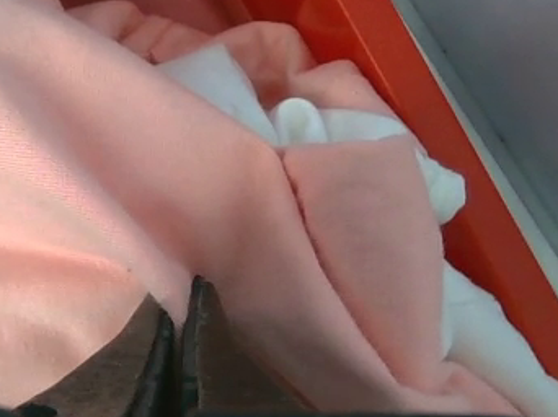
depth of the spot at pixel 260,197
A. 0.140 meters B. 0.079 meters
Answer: A.
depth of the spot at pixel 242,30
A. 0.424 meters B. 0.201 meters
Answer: B.
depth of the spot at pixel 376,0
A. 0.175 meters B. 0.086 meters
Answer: A.
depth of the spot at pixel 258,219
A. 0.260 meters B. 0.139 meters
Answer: B.
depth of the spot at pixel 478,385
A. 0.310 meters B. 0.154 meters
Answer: B.
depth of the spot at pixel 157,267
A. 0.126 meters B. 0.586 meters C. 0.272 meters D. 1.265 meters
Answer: A.
